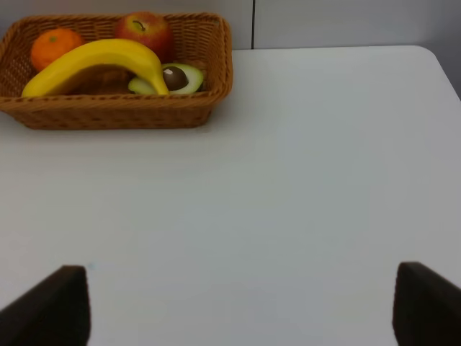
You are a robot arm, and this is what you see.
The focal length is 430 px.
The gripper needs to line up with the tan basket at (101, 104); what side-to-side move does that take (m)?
0.13 m to the left
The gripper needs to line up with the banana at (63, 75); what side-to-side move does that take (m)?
0.19 m to the left
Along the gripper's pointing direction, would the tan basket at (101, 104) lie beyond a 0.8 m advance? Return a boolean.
False
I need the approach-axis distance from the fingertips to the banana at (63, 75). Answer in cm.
Approximately 40 cm
